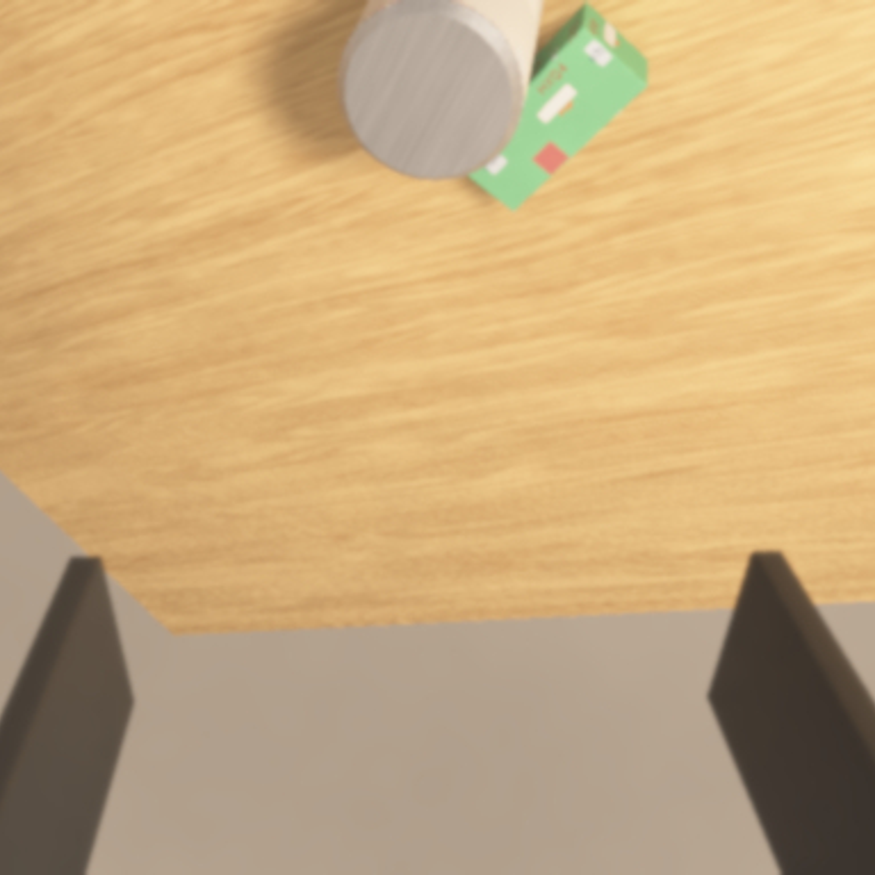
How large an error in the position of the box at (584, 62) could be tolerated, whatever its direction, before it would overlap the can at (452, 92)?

9 mm.

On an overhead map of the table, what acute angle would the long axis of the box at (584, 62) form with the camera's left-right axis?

51 deg.

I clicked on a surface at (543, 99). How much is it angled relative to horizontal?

0 deg.

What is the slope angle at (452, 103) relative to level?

0 deg.

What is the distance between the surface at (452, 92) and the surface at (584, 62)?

97 mm.

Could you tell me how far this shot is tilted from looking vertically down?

48 deg.

